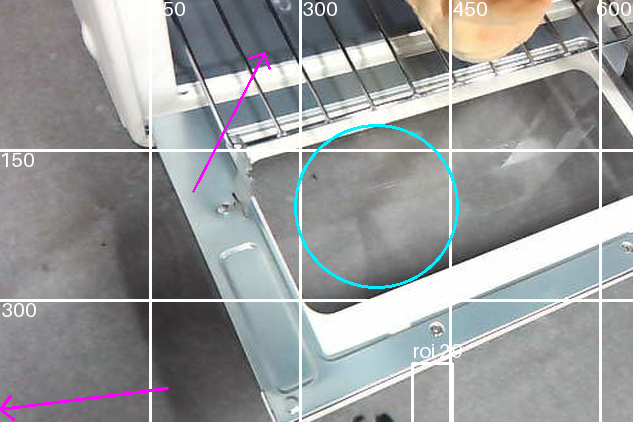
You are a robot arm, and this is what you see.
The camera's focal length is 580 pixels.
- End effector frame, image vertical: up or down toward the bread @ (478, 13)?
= up
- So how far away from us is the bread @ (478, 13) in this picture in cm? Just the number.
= 26.0
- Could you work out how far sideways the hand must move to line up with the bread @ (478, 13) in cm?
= 4.7 to the right
